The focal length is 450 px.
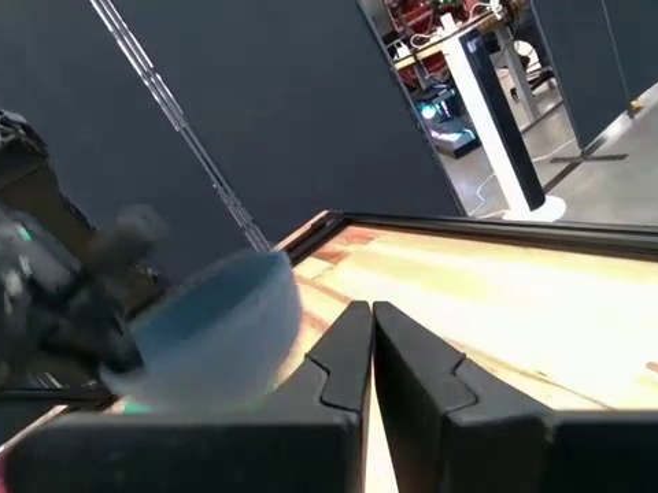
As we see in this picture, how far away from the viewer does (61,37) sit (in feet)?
4.403

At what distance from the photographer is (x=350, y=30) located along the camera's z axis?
5.437 feet

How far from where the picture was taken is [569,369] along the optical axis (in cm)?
31.2

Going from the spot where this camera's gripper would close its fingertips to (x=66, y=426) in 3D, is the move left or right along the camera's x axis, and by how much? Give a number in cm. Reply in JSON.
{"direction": "left", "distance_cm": 3.2}

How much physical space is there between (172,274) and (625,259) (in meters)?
1.427

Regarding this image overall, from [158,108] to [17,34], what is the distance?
1.394ft

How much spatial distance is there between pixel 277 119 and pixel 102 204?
66.0cm

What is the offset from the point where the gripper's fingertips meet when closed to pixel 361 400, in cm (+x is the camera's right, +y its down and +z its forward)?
(-0.7, 0.3, -4.9)

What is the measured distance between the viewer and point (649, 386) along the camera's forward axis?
0.271m

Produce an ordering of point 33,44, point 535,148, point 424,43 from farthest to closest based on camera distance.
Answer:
1. point 424,43
2. point 535,148
3. point 33,44

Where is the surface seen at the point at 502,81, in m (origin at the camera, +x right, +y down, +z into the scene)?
(1.273, -1.212, 3.236)

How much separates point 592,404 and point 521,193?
1.881 metres

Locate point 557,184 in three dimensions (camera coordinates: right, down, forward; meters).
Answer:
(1.171, -0.320, 2.261)

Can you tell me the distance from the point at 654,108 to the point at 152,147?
2602 millimetres

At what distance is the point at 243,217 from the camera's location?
1.615 meters

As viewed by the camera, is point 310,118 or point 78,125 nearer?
point 78,125

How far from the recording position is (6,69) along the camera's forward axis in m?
1.300

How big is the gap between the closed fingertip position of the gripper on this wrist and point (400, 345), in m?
0.030

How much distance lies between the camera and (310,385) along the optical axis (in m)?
0.064

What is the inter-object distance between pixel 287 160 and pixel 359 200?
0.333 meters

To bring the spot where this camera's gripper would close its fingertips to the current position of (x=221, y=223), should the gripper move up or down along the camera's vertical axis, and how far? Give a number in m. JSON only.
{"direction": "up", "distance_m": 0.100}

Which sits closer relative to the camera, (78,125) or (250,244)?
(78,125)

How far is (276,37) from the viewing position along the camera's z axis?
156.1cm

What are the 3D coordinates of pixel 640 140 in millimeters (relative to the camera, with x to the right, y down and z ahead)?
(1572, -535, 2208)

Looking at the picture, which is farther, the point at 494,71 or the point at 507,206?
the point at 507,206

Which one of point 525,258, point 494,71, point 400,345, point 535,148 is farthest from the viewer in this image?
point 535,148

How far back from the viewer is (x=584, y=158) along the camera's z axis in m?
2.337
